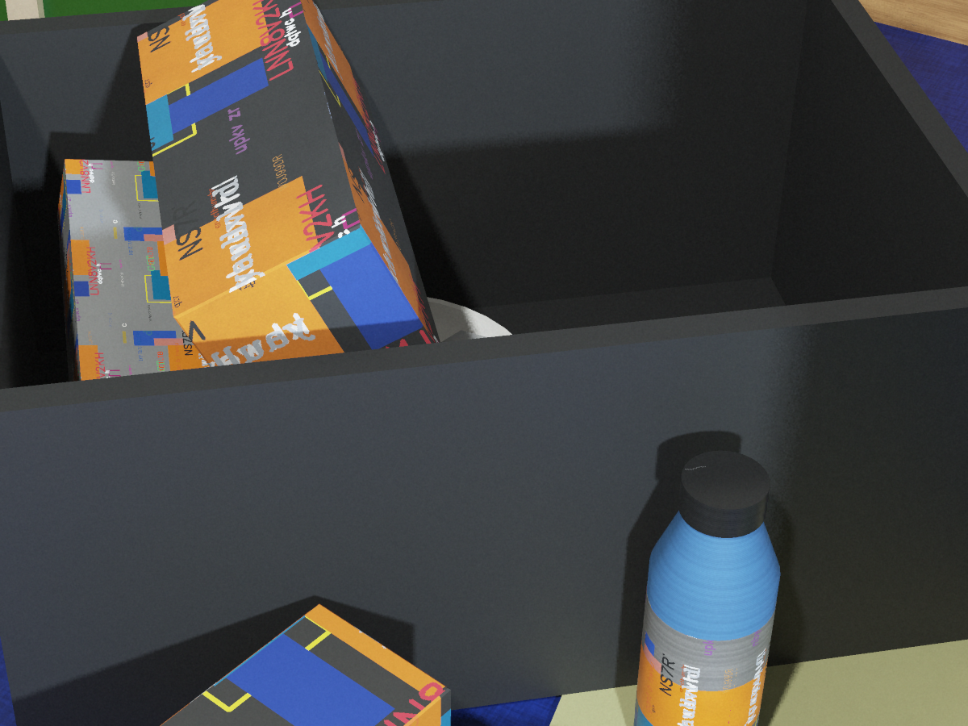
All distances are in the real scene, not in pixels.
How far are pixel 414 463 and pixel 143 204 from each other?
202mm

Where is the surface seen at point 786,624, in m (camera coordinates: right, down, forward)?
(0.117, 0.102, 0.786)

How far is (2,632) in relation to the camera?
707 mm

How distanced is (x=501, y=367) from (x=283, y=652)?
0.125 meters

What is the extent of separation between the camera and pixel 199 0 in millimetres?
2456

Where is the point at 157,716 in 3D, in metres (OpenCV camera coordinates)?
(-0.121, 0.131, 0.749)

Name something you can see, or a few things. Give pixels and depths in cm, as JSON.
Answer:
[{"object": "box", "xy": [274, 189], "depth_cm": 71.3}]

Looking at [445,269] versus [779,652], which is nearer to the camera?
[779,652]

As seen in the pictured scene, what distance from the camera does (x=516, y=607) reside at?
2.464ft

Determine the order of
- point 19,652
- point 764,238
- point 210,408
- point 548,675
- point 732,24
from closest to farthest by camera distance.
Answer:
point 210,408, point 19,652, point 548,675, point 732,24, point 764,238

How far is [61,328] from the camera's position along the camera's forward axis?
0.937 metres

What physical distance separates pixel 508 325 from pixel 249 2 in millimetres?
223

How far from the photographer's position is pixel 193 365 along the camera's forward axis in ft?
2.601

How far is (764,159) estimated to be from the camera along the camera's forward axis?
95.6 cm

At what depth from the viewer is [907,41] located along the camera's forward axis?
3.946 feet

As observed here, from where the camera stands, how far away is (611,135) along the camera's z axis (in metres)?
0.931

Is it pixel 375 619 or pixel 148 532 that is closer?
pixel 148 532

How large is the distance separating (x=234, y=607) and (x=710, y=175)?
352 mm
